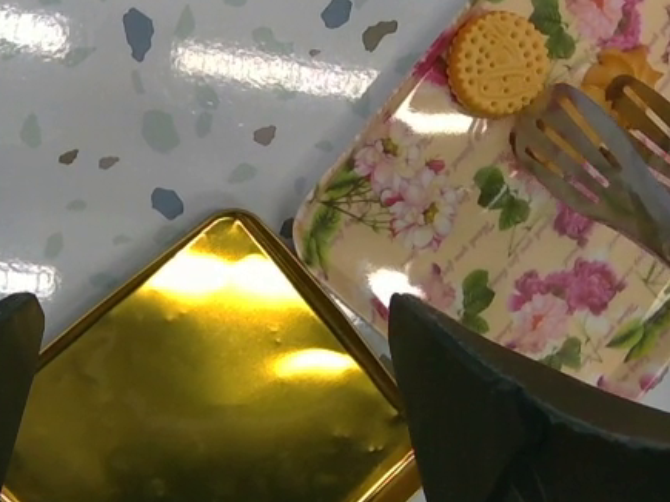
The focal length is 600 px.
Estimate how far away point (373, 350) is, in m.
0.281
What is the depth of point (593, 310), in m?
0.313
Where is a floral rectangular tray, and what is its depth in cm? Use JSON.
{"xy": [425, 211], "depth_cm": 28.6}
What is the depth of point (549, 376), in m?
0.091
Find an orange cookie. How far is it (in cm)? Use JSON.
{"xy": [498, 57], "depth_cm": 27.1}
